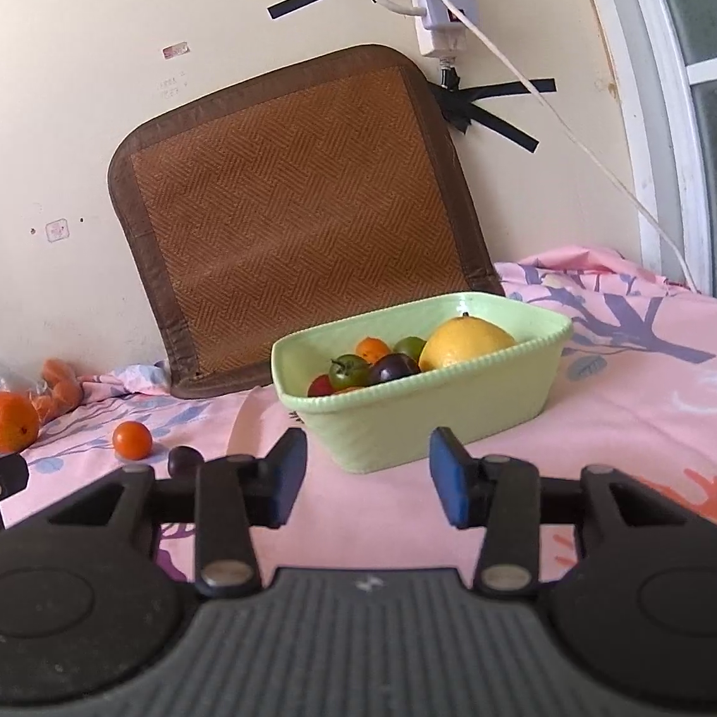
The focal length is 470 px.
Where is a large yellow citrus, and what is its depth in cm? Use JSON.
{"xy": [466, 342], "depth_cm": 26.0}
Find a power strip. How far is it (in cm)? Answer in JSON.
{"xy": [437, 4], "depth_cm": 41.3}
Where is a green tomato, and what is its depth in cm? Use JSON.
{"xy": [349, 372], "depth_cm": 28.6}
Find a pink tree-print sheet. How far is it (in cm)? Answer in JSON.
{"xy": [693, 440], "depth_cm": 19.5}
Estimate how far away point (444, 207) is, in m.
0.514
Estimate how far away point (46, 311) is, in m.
0.511
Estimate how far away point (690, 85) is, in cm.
40.1
